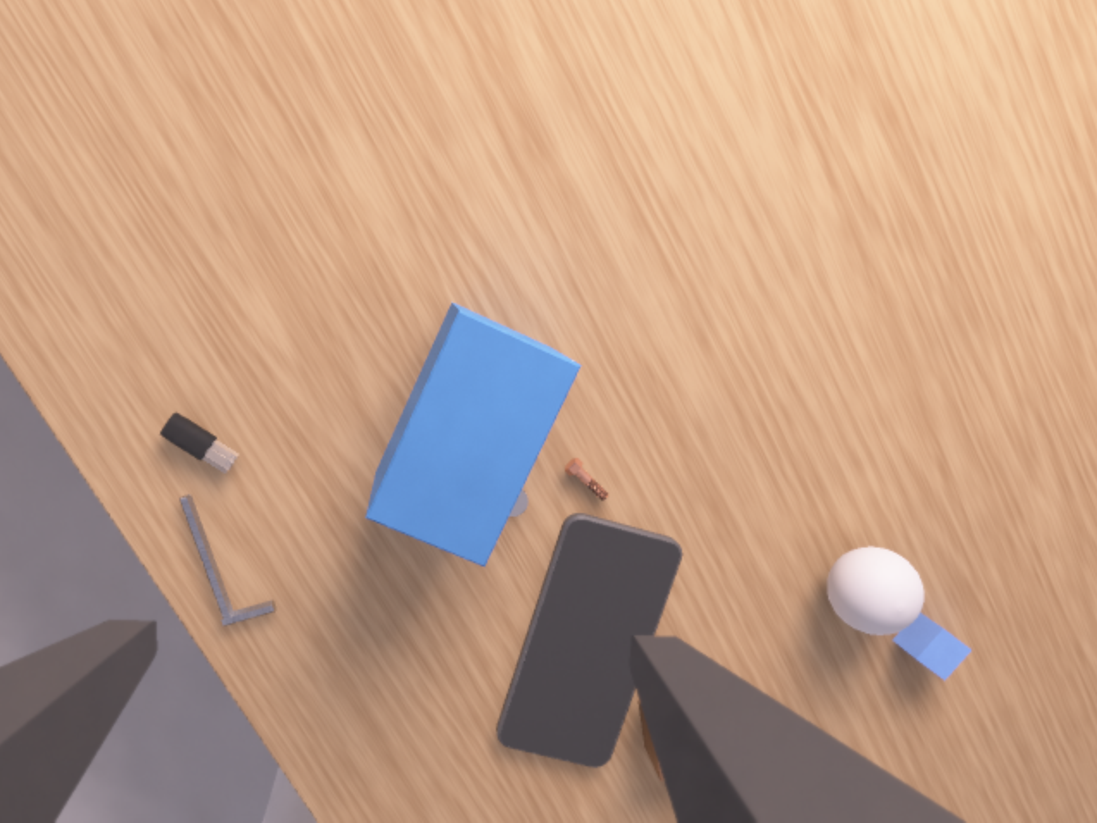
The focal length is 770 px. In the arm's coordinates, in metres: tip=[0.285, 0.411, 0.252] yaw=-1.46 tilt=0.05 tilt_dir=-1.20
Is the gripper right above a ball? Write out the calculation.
Ball: pixel (875, 591)
Where the gripper would land: (412, 388)
Offset right in the picture ≈ 0.254 m
Offset up in the picture ≈ -0.098 m
Picture right, in the arm's axes = (cos(yaw), sin(yaw)) = (cos(-1.46), sin(-1.46)) = (0.111, -0.994)
Picture up, in the arm's axes = (-sin(yaw), cos(yaw)) = (0.994, 0.111)
Move = offset right * picture right + offset up * picture up = 0.254 * (0.111, -0.994) + (-0.098) * (0.994, 0.111) = (-0.069, -0.263) m
New position = tip + move = (0.285, 0.411) + (-0.069, -0.263) = (0.216, 0.148) m
Length of the move = sqrt((-0.069)^2 + (-0.263)^2) = 0.272 m
Lined up (within 0.02 m)? 0.272 >= 0.02, so no
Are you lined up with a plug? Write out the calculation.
Plug: pixel (198, 443)
Where the gripper would land: (412, 388)
Offset right in the picture ≈ -0.115 m
Offset up in the picture ≈ -0.031 m
Picture right, in the arm's axes = (cos(yaw), sin(yaw)) = (cos(-1.46), sin(-1.46)) = (0.111, -0.994)
Picture up, in the arm's axes = (-sin(yaw), cos(yaw)) = (0.994, 0.111)
Move = offset right * picture right + offset up * picture up = -0.115 * (0.111, -0.994) + (-0.031) * (0.994, 0.111) = (-0.044, 0.111) m
New position = tip + move = (0.285, 0.411) + (-0.044, 0.111) = (0.241, 0.522) m
Length of the move = sqrt((-0.044)^2 + 0.111^2) = 0.119 m
Lined up (within 0.02 m)? 0.119 >= 0.02, so no
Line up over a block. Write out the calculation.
Block: pixel (469, 434)
Where the gripper would land: (412, 388)
Offset right in the picture ≈ 0.026 m
Offset up in the picture ≈ -0.007 m
Picture right, in the arm's axes = (cos(yaw), sin(yaw)) = (cos(-1.46), sin(-1.46)) = (0.111, -0.994)
Picture up, in the arm's axes = (-sin(yaw), cos(yaw)) = (0.994, 0.111)
Move = offset right * picture right + offset up * picture up = 0.026 * (0.111, -0.994) + (-0.007) * (0.994, 0.111) = (-0.004, -0.027) m
New position = tip + move = (0.285, 0.411) + (-0.004, -0.027) = (0.281, 0.384) m
Length of the move = sqrt((-0.004)^2 + (-0.027)^2) = 0.027 m
Lined up before the move (within 0.02 m)? 0.027 >= 0.02, so no
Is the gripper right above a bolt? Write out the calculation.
Bolt: pixel (577, 470)
Where the gripper would land: (412, 388)
Offset right in the picture ≈ 0.094 m
Offset up in the picture ≈ -0.043 m
Picture right, in the arm's axes = (cos(yaw), sin(yaw)) = (cos(-1.46), sin(-1.46)) = (0.111, -0.994)
Picture up, in the arm's axes = (-sin(yaw), cos(yaw)) = (0.994, 0.111)
Move = offset right * picture right + offset up * picture up = 0.094 * (0.111, -0.994) + (-0.043) * (0.994, 0.111) = (-0.032, -0.098) m
New position = tip + move = (0.285, 0.411) + (-0.032, -0.098) = (0.253, 0.313) m
Length of the move = sqrt((-0.032)^2 + (-0.098)^2) = 0.103 m
Lined up (within 0.02 m)? 0.103 >= 0.02, so no
